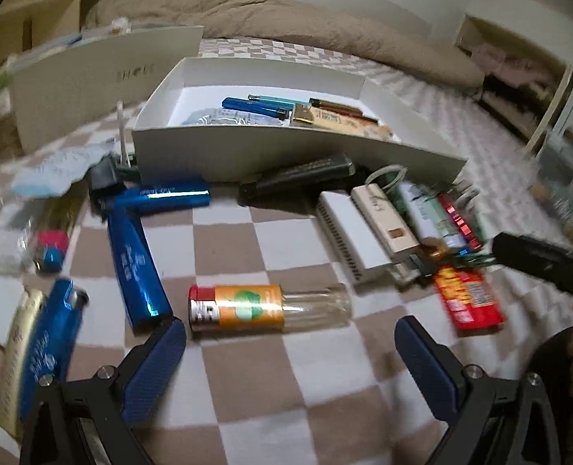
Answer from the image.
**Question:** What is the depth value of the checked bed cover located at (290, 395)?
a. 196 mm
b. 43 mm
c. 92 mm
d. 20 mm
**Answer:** c. 92 mm

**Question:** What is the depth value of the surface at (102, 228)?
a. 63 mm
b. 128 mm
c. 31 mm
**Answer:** b. 128 mm

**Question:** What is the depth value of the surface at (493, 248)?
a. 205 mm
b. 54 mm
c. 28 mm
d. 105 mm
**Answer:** d. 105 mm

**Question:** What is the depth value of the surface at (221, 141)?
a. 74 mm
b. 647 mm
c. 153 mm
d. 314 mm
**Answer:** c. 153 mm

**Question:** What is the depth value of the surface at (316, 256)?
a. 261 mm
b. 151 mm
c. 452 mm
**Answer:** b. 151 mm

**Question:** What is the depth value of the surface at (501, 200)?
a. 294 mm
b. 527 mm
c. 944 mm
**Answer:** a. 294 mm

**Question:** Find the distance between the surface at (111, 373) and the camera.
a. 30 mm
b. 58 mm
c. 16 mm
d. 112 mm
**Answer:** b. 58 mm

